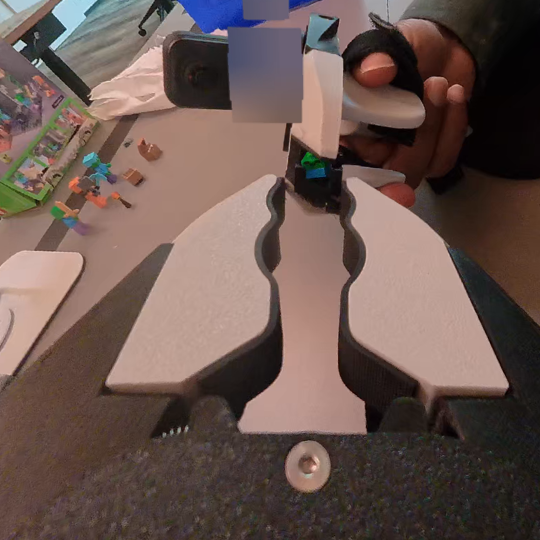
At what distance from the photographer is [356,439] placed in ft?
0.182

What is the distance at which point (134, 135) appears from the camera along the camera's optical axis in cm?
56.3

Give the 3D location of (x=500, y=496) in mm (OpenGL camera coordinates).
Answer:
(29, -28, -49)

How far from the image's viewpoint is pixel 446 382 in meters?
0.064

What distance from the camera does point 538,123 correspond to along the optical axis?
0.732ft

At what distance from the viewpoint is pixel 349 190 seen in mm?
111

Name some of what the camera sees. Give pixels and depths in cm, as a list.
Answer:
- grey table (496,245): 22.1 cm

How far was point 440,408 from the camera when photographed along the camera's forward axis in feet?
0.209

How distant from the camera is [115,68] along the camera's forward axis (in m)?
3.243

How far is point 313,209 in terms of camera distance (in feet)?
0.452

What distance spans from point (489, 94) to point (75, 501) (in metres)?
0.324

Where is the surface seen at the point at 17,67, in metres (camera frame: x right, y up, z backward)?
(-0.367, 0.304, -0.556)
